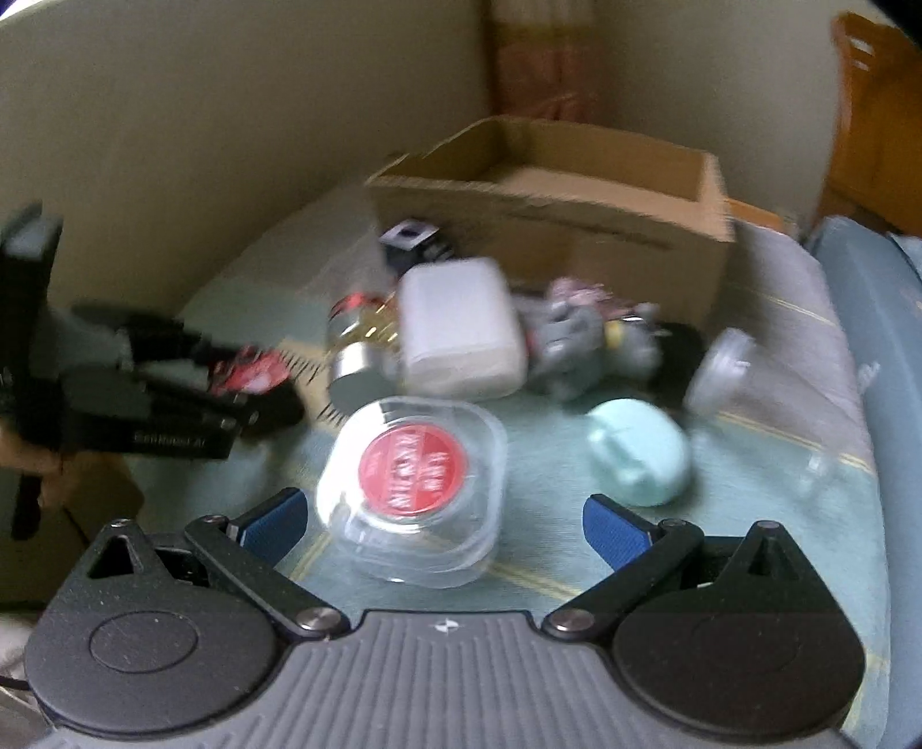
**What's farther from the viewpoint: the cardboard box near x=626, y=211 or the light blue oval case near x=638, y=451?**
cardboard box

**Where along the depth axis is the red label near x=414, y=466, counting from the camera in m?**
0.167

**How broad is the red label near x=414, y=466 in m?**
0.043

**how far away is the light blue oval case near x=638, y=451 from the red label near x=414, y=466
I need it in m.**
0.101

